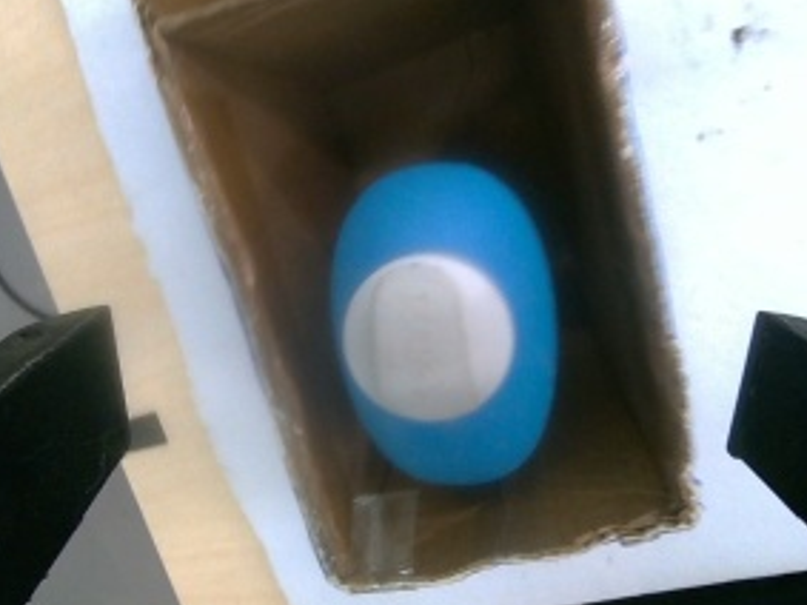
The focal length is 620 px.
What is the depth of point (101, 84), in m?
0.333
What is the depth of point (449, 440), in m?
0.138
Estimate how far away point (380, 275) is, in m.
0.117
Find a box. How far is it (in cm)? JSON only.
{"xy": [500, 41], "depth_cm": 27.6}
